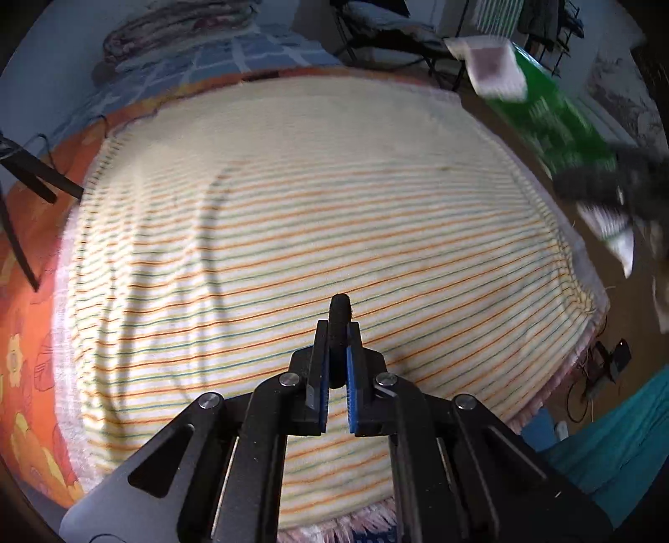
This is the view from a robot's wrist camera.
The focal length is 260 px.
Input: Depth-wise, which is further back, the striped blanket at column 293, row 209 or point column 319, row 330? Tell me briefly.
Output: It would be the striped blanket at column 293, row 209.
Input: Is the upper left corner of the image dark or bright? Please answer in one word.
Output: Dark
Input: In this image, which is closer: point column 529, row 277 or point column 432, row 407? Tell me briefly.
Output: Point column 432, row 407 sits closer.
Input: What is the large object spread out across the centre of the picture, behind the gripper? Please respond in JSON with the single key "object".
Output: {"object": "striped cloth"}
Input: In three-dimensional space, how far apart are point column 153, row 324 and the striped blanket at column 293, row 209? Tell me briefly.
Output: ~5.4 inches
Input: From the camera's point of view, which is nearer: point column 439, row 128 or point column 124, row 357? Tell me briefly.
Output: Going with point column 124, row 357.
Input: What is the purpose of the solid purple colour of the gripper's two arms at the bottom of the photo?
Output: The gripper's arms are mainly black, not purple.
